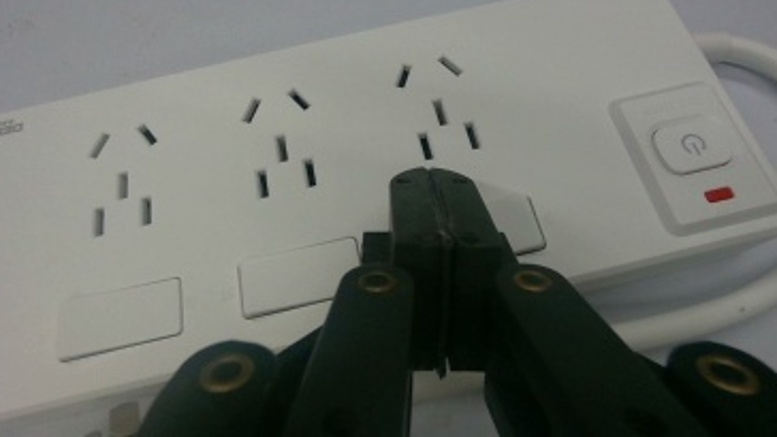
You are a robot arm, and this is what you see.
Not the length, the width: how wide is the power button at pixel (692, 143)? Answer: 18 millimeters.
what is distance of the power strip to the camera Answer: 122 millimeters.
